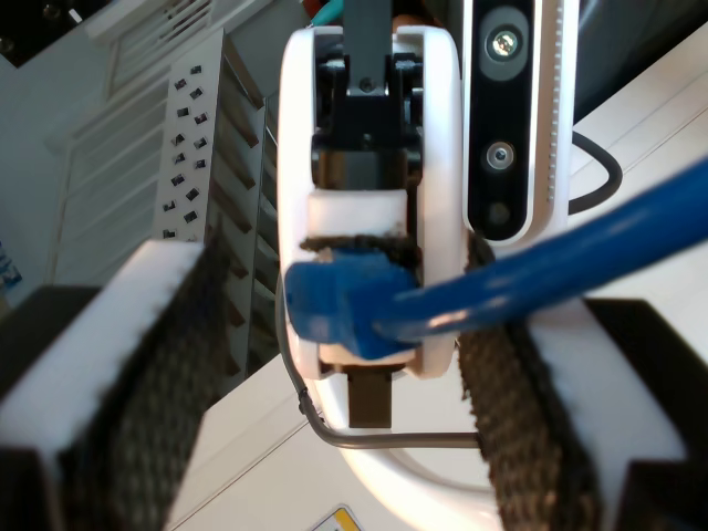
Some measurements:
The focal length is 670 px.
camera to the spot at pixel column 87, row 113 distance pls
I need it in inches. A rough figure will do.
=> 130 in.
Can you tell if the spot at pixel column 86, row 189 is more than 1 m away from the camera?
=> yes
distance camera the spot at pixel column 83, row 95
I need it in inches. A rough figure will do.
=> Its depth is about 129 in.
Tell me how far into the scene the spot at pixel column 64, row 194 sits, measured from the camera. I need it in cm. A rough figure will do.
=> That's 325 cm.
